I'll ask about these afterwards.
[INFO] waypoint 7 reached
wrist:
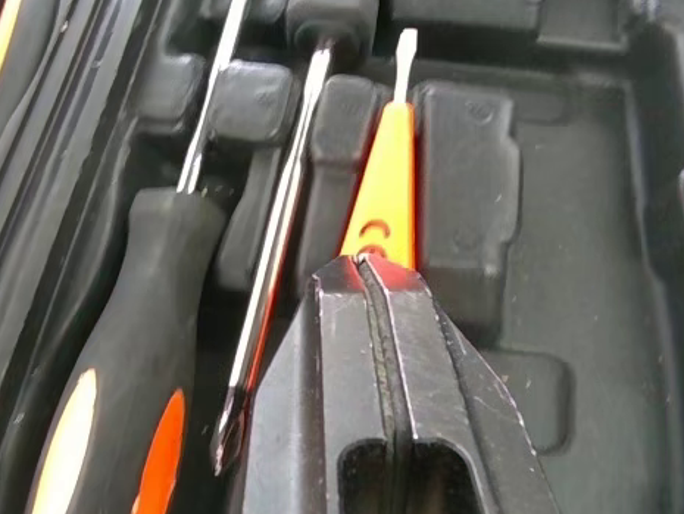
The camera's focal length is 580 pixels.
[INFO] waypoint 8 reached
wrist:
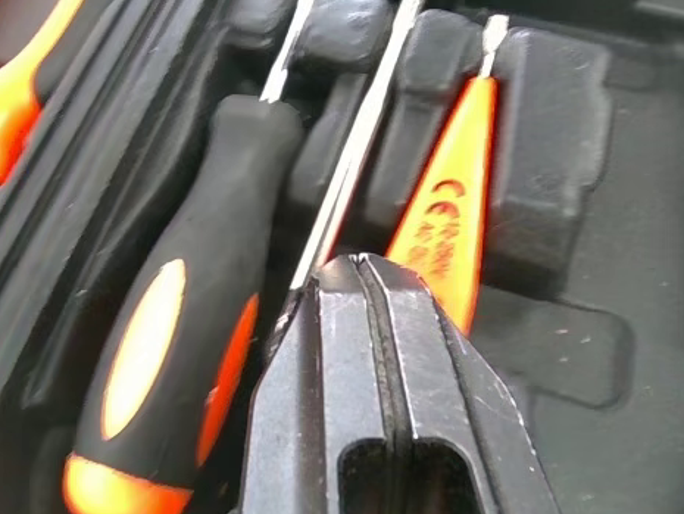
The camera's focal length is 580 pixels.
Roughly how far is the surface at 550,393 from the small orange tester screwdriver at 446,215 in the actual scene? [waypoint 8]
~4.0 cm
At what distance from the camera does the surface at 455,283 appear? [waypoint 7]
~10.8 cm
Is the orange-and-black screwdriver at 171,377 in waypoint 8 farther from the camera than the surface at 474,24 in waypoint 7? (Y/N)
N
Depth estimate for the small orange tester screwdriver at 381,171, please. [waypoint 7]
~11.1 cm
